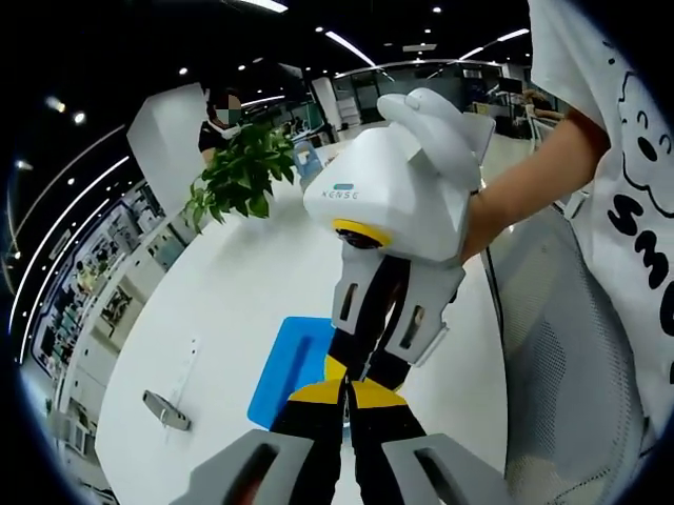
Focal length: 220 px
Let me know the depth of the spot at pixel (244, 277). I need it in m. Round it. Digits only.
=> 0.54
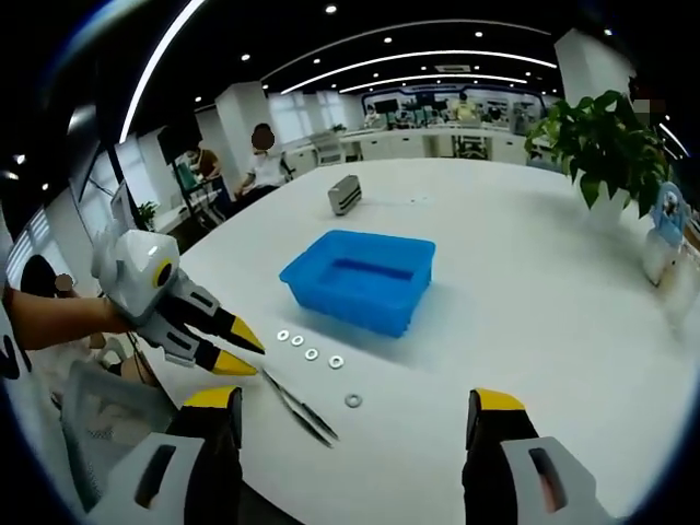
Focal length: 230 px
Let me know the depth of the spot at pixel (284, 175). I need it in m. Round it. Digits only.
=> 2.21
